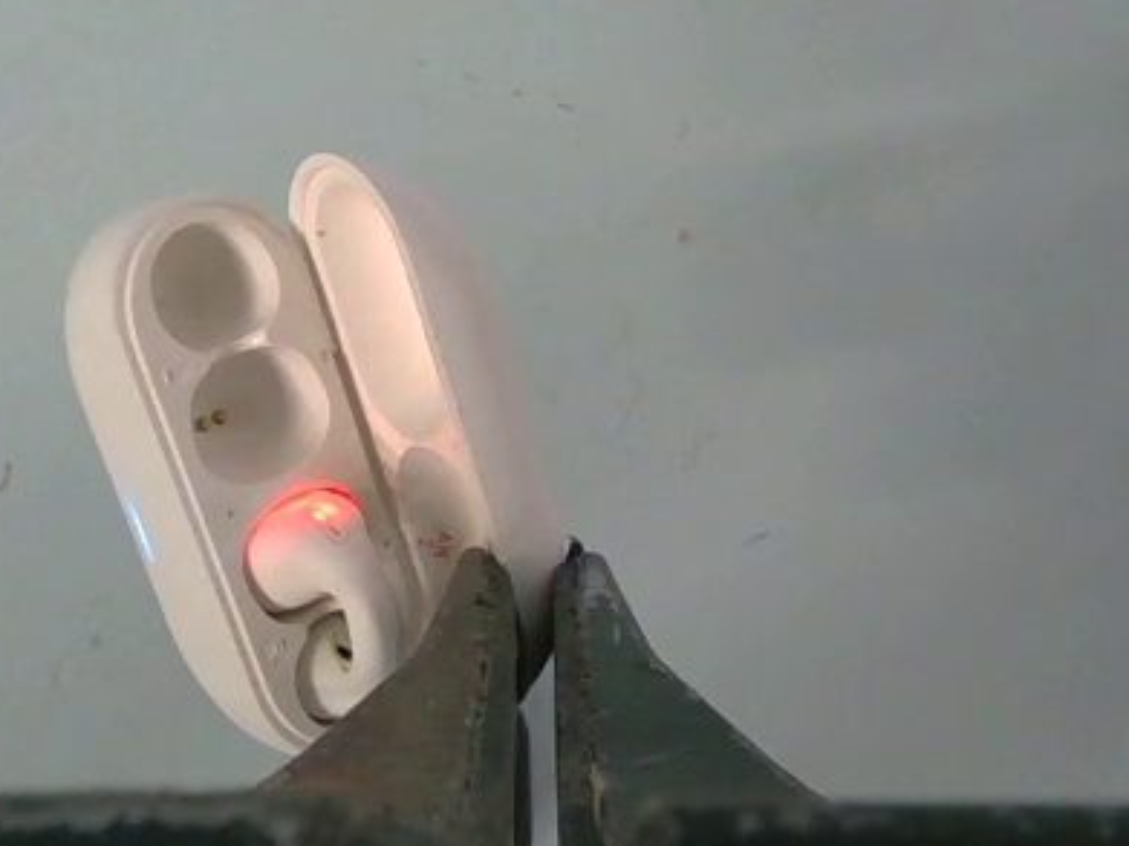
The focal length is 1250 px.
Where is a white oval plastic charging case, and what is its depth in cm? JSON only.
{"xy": [284, 353], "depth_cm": 13.9}
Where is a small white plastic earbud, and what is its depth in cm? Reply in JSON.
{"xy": [307, 558], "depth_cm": 13.6}
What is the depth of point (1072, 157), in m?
0.469
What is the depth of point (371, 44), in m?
0.347
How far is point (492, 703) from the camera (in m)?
0.096
